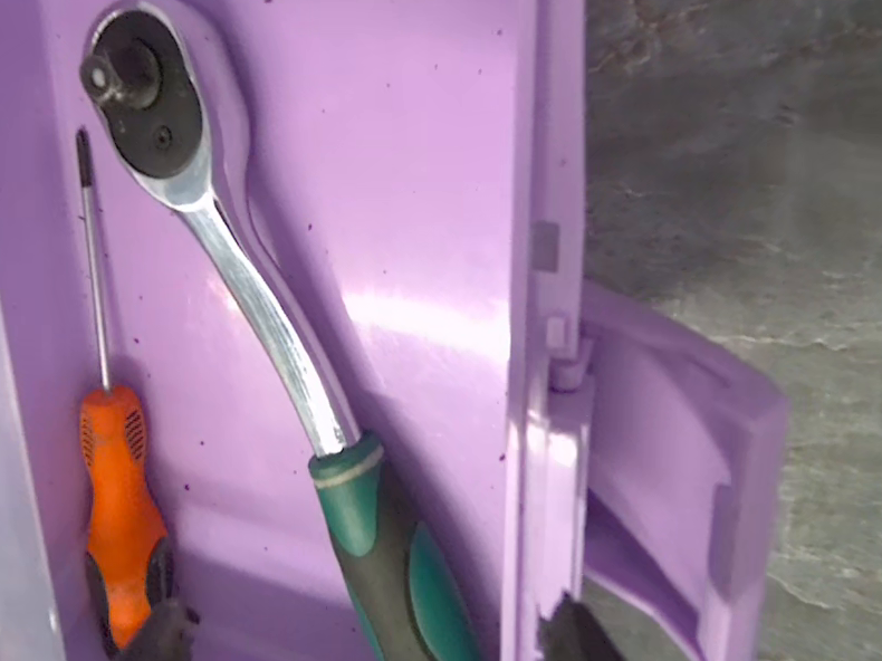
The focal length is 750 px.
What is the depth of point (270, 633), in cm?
22.9
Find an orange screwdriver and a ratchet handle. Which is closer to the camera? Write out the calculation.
Orange screwdriver: pixel (128, 539), depth ≈ 21.0 cm
Ratchet handle: pixel (411, 614), depth ≈ 18.5 cm
Depths: 18.5 < 21.0
Closer to the camera: ratchet handle
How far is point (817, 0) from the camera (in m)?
0.143
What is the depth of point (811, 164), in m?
0.152
